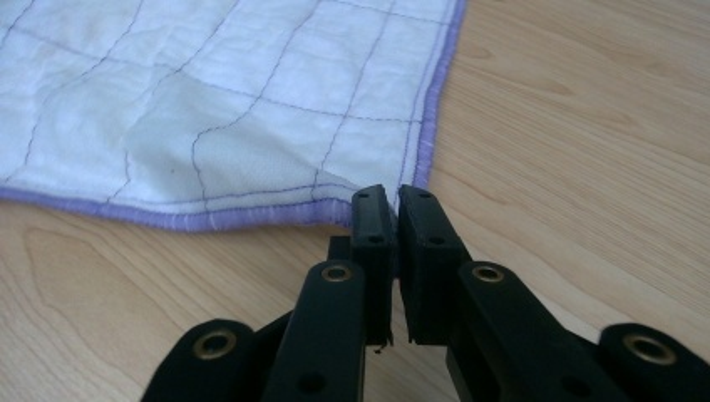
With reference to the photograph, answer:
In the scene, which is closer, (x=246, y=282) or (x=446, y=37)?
(x=246, y=282)

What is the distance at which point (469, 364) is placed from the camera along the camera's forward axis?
7.0 cm

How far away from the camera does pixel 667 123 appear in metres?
0.198

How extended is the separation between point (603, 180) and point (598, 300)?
64 mm

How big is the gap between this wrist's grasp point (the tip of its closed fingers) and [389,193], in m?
0.048

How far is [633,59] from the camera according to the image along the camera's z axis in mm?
227

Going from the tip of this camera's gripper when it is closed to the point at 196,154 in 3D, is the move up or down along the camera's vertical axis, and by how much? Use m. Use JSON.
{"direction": "up", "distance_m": 0.025}

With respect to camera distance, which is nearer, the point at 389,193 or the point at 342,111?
the point at 389,193

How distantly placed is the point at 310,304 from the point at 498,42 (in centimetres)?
22.1

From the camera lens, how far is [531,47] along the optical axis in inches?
8.86

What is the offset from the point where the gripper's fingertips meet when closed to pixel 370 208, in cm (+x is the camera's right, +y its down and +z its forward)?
(-0.5, -0.5, -1.9)

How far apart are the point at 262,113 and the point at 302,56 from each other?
0.046m

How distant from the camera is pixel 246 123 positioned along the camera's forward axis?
172 millimetres

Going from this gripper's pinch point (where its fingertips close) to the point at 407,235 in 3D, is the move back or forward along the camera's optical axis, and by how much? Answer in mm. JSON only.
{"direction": "back", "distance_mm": 24}

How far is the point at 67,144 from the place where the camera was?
0.522ft

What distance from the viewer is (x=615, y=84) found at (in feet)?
0.696

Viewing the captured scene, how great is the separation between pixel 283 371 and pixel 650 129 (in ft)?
0.758

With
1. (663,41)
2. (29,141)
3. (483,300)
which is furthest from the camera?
(663,41)

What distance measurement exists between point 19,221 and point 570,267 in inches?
8.66

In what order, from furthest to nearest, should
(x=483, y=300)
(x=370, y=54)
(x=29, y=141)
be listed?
(x=370, y=54) > (x=29, y=141) > (x=483, y=300)

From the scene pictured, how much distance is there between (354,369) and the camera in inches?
2.01

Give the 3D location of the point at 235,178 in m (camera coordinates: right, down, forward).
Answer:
(-0.046, -0.008, 0.139)

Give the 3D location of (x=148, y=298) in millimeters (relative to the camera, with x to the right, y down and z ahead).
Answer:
(-74, 35, 129)

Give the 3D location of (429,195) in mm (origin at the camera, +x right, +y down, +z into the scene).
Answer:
(21, -2, 103)

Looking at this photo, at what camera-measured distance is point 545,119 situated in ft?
0.631

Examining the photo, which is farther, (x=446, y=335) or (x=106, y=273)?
(x=106, y=273)

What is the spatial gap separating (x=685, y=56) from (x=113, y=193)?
33.2 centimetres
